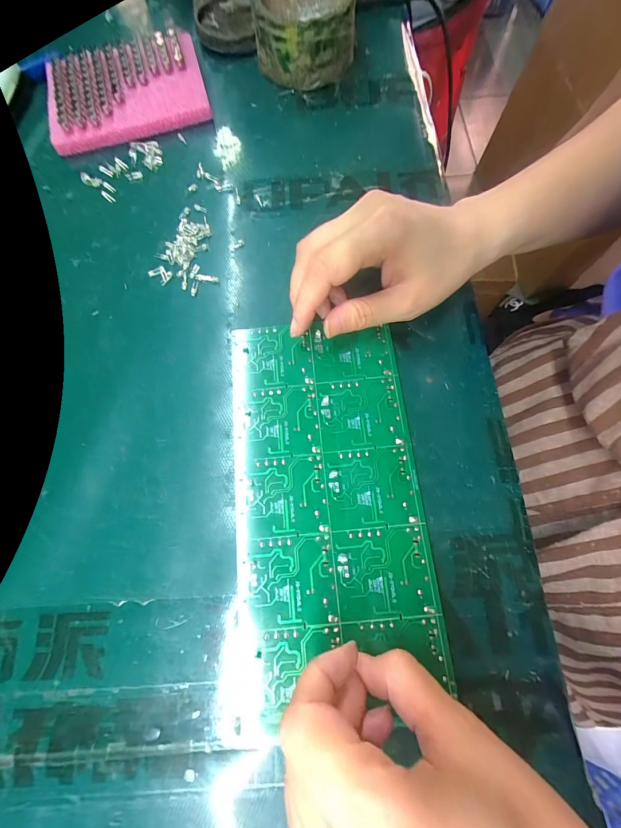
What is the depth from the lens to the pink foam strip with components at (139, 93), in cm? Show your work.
Edges: (47, 111), (201, 72)
Real size across the line of sight ≈ 14.4 cm
Apparent size = √((201 - 47)² + (111 - 72)²) = 159 px
Focal length ≈ 320 px
Depth = focal length × real size / apparent size = 320 × 14.4 / 159 = 29.0 cm
